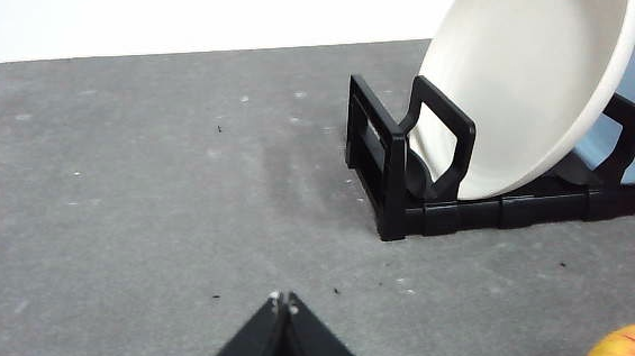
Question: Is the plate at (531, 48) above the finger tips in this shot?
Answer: yes

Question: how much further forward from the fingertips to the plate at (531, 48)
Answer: 10.5 inches

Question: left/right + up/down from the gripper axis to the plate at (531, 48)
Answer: right 6.9 inches, up 2.0 inches

